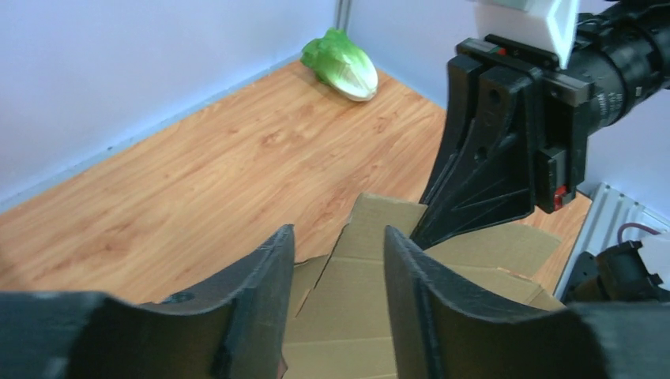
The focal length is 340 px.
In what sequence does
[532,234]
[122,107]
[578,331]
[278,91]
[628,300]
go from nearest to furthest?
[578,331] → [532,234] → [628,300] → [122,107] → [278,91]

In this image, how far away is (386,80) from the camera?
32.38 inches

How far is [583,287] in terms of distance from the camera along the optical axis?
0.52 metres

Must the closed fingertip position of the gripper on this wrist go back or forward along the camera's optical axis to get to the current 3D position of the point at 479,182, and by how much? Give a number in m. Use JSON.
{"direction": "forward", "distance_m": 0.052}

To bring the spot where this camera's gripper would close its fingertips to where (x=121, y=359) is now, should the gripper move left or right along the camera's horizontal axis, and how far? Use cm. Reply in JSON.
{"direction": "left", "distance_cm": 2.3}

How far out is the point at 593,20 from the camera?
190 millimetres

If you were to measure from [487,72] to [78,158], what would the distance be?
2.141ft

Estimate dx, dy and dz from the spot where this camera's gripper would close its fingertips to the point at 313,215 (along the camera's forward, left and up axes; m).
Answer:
(0.422, 0.045, -0.020)

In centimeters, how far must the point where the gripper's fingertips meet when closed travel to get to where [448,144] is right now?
10.1

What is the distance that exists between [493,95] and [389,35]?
0.76 metres

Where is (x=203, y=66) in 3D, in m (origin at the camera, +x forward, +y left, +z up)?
(0.660, 0.267, 0.245)

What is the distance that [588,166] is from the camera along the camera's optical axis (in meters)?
0.72

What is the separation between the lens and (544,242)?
28.3 cm

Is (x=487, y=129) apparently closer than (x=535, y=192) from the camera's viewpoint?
Yes

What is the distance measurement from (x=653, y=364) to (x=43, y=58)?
24.92 inches

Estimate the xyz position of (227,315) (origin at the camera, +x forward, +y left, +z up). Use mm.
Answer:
(62, 21, -22)

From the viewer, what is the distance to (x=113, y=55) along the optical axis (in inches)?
20.44

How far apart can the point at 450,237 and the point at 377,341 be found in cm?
11.9

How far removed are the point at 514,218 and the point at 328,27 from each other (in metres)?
0.82

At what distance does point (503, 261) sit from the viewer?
0.28m

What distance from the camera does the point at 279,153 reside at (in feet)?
2.09

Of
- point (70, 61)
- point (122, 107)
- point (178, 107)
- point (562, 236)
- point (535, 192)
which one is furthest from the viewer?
point (178, 107)

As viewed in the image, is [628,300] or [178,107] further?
[178,107]

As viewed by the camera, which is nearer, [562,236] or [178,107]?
[562,236]

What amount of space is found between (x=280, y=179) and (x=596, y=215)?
24.16 inches

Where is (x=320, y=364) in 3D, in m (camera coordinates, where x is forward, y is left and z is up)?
(0.268, 0.016, -0.135)

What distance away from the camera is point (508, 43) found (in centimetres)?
17.5
